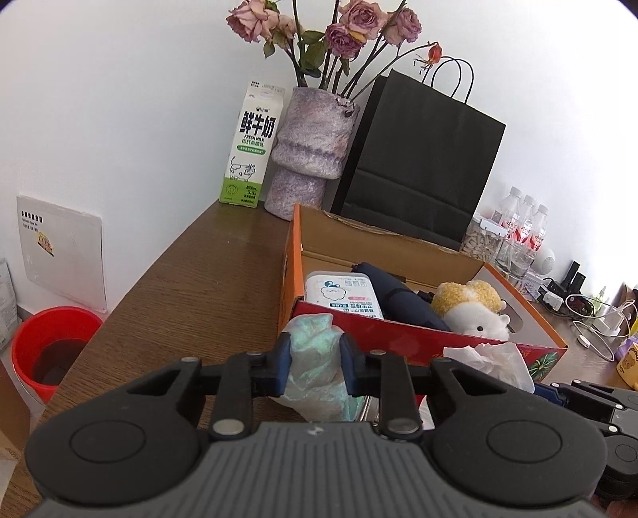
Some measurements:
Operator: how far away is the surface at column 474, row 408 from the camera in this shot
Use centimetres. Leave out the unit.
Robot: 6.1
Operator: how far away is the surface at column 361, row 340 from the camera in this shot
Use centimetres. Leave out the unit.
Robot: 20.2
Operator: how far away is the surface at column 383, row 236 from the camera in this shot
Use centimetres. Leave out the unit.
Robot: 41.1
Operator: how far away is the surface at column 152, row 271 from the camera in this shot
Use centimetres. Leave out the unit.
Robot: 27.9
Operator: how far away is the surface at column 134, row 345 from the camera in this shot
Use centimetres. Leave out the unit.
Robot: 19.3
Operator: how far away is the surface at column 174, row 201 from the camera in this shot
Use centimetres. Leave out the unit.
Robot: 62.1
